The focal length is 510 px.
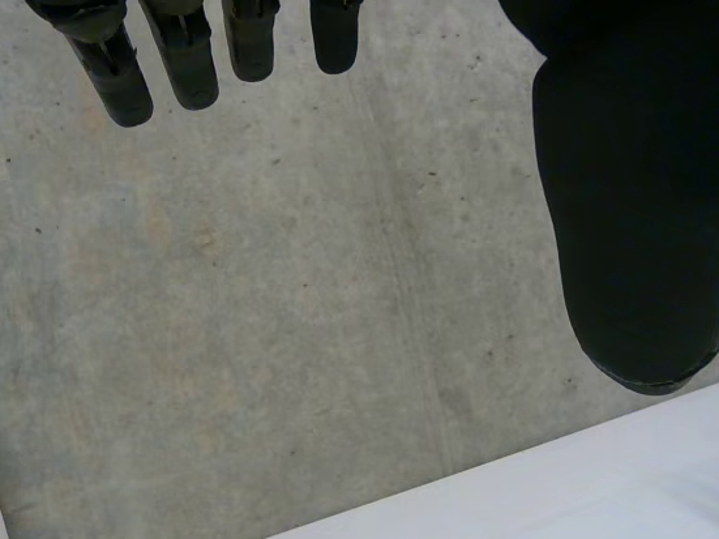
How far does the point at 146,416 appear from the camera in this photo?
0.66 metres

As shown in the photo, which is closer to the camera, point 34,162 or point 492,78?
point 34,162

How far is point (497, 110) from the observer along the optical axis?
746mm

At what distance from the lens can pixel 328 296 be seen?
2.305ft

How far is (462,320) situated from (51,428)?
1.839 ft

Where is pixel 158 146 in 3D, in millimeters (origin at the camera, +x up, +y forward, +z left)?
(159, 659, 260)

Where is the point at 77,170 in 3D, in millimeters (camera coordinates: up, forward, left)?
(126, 641, 357)

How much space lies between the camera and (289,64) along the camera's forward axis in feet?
2.26

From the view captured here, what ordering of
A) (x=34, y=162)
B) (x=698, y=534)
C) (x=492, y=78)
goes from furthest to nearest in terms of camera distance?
(x=492, y=78), (x=34, y=162), (x=698, y=534)

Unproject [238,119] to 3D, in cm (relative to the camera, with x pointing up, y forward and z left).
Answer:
(20.0, 67.9, 16.2)

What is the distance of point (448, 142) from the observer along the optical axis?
2.404 feet

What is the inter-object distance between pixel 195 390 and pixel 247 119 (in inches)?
14.42

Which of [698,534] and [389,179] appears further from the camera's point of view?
[389,179]

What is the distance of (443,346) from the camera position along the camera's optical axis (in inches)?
28.89

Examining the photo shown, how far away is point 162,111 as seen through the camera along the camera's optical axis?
2.163ft

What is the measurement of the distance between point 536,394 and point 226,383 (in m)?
0.45

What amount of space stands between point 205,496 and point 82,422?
0.18 meters

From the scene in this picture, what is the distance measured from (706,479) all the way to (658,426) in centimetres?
15.3

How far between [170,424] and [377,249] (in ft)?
1.18

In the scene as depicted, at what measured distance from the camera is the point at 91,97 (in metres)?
0.64

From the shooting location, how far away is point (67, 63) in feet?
2.09

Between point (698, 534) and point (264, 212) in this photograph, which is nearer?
point (698, 534)

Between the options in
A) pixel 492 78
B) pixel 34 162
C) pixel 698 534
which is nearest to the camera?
pixel 698 534
